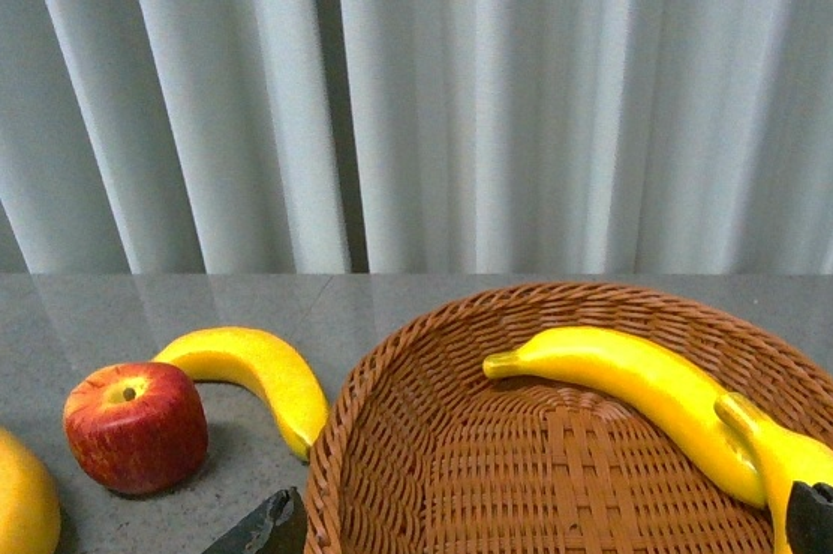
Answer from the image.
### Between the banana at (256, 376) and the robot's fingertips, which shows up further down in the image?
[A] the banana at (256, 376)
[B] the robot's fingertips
B

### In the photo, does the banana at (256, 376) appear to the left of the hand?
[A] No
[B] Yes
B

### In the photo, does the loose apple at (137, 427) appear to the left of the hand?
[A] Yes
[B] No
A

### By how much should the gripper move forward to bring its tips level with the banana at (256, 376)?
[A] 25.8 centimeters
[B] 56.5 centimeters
A

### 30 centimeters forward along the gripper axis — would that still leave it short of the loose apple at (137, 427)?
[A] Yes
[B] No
B

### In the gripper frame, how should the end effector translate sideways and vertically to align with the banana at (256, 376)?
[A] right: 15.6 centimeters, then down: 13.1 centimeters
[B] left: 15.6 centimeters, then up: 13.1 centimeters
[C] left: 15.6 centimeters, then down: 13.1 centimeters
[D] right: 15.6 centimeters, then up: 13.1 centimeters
C

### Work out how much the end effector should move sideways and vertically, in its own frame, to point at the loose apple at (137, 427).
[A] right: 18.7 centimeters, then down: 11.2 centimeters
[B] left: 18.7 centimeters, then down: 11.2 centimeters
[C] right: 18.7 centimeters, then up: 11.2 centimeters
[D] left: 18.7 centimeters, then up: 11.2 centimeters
B

